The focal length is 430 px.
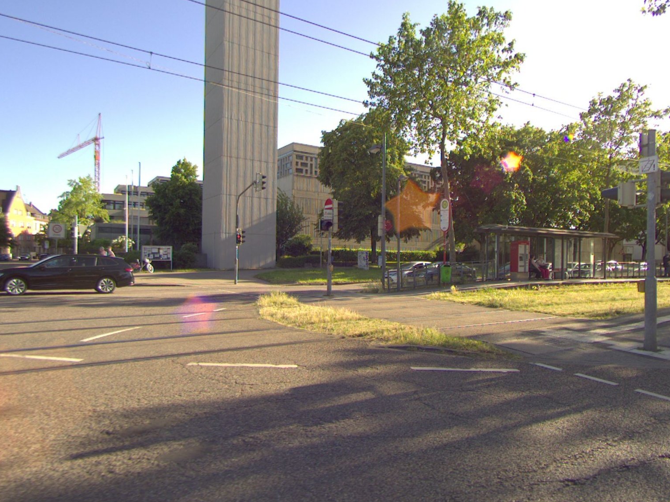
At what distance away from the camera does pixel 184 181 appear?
64.1 m

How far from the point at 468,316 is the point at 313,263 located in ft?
82.6

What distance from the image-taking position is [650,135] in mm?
7227

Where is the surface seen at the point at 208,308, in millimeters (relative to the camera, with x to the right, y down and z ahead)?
(-3078, 1340, 10442)

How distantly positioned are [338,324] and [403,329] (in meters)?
1.32

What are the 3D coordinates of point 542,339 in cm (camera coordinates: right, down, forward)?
(347, 143, 736)

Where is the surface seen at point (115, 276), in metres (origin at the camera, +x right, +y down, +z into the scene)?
(-8.61, 0.95, 16.77)

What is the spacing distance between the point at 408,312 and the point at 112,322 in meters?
6.42

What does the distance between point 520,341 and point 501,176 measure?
33.1m

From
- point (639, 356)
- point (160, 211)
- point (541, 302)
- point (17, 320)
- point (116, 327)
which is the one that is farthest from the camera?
point (160, 211)

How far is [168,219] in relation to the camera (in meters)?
62.5

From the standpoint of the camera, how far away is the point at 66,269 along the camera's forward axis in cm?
1578

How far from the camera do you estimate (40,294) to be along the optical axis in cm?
1363

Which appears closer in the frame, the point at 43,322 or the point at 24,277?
the point at 43,322

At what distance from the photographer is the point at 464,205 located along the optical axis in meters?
43.4

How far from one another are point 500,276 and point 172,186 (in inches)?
2145

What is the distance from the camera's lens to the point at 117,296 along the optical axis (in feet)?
43.5

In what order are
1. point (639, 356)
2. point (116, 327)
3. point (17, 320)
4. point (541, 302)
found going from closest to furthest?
point (639, 356)
point (116, 327)
point (17, 320)
point (541, 302)

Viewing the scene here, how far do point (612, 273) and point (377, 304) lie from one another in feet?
71.2

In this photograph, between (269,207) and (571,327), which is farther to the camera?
(269,207)

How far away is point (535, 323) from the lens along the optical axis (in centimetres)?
884

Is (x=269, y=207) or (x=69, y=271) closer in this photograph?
(x=69, y=271)

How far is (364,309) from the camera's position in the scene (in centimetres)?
1035
